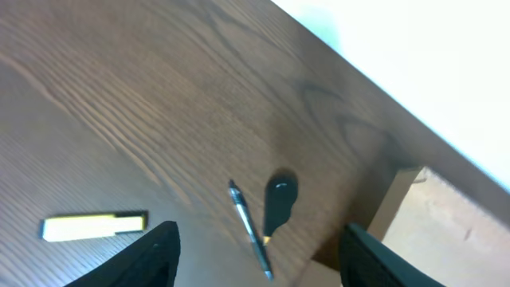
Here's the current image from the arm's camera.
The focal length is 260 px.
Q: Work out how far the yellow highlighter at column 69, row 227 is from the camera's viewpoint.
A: The distance between the lens and the yellow highlighter is 0.306 m.
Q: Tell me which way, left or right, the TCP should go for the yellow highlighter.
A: Horizontally, the yellow highlighter is offset from the gripper to the left.
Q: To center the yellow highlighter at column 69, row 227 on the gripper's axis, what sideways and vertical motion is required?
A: To line the gripper up with the yellow highlighter at column 69, row 227 in its own frame, it should move 0.224 m left and 0.153 m down.
